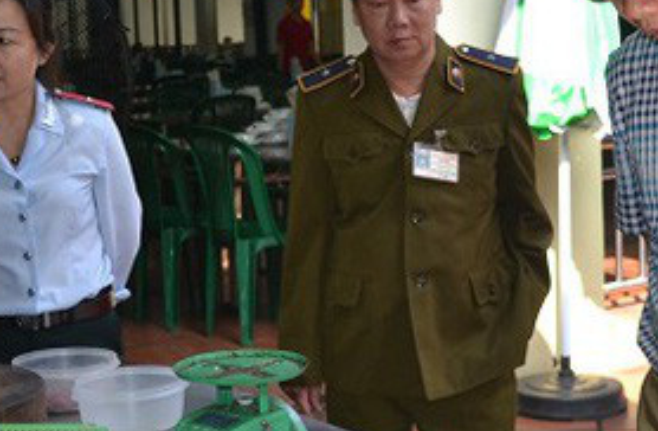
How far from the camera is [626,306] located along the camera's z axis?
722 cm

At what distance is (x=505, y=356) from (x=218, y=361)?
1556 millimetres

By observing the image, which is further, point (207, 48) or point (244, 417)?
point (207, 48)

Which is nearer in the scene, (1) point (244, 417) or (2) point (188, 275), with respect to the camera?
(1) point (244, 417)

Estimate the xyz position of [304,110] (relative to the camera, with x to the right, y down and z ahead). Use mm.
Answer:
(-56, -232, 3405)

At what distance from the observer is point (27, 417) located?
2229 millimetres

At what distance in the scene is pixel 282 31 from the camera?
14823 mm

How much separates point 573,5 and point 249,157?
6.99 feet

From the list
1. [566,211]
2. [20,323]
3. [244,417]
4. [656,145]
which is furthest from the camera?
[566,211]

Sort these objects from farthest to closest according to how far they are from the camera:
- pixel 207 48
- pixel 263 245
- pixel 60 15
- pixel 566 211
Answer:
pixel 207 48 → pixel 263 245 → pixel 566 211 → pixel 60 15

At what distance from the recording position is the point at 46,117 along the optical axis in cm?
321

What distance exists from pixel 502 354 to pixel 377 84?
0.65 metres

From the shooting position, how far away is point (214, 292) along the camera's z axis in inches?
289

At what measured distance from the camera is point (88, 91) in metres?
4.00

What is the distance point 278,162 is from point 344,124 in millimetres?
3992

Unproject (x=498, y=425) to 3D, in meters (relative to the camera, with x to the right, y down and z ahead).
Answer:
(0.38, 0.47, 3.44)

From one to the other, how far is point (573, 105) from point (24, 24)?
2400 millimetres

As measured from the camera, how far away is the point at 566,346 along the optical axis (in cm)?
567

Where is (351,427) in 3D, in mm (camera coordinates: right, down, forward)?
(52, 481, 3460)

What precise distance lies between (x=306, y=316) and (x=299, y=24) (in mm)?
11442

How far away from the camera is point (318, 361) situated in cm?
342

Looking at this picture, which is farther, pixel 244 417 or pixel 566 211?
pixel 566 211

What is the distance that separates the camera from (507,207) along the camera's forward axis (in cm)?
344
